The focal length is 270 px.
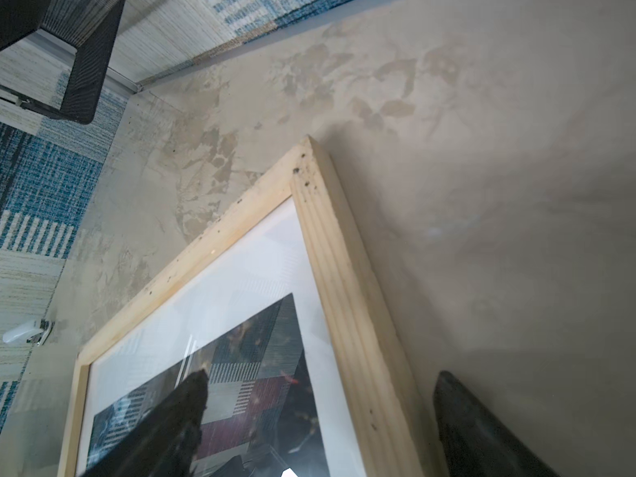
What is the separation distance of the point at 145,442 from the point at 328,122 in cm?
15.8

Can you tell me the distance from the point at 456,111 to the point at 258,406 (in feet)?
0.53

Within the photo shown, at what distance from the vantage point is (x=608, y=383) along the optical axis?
7.5 cm

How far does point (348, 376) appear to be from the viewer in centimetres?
10.3

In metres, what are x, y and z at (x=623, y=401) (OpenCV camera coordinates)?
(0.080, 0.040, 0.072)

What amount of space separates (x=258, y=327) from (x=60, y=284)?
1.863 ft

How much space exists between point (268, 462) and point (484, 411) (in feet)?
0.34

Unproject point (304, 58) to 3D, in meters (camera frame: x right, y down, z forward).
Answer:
(-0.010, -0.123, 0.200)

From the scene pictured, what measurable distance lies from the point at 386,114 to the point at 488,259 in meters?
0.08

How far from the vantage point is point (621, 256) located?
79mm

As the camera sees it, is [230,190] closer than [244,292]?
No

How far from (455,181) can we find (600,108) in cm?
4.7

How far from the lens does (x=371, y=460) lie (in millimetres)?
91

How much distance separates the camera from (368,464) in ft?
0.30

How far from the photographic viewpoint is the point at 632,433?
7.0 cm

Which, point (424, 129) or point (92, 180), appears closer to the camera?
point (424, 129)

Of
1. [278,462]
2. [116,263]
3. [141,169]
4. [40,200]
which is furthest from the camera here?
[40,200]

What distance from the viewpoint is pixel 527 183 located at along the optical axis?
0.318ft

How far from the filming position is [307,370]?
0.13 meters

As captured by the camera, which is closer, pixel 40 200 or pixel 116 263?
pixel 116 263

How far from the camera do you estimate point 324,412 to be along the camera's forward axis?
0.12 meters

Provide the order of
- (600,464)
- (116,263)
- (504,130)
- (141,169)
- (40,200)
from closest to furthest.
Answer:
1. (600,464)
2. (504,130)
3. (116,263)
4. (141,169)
5. (40,200)

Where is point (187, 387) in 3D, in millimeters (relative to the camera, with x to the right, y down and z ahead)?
(-40, 43, 86)
